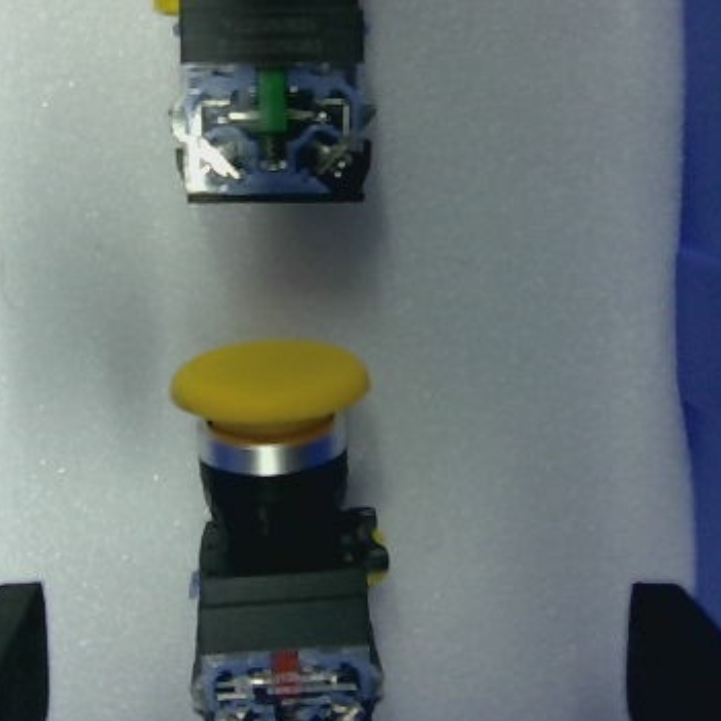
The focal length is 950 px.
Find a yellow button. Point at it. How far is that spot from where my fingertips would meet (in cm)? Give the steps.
Where the fingertips would meet: pixel (346, 602), depth ≈ 16.0 cm
Yellow button: pixel (278, 389), depth ≈ 17.8 cm
Forward = object depth - fingertip depth = 17.8 - 16.0 = 1.8 cm
Right of the fingertips ≈ -1.1 cm
Down from the fingertips ≈ -3.3 cm
Total distance = √(forward² + right² + down²) = √(1.8² + (-1.1)² + (-3.3)²) = 3.9 cm
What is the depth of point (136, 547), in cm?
21.3
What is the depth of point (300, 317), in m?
0.206
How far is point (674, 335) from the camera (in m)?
0.204
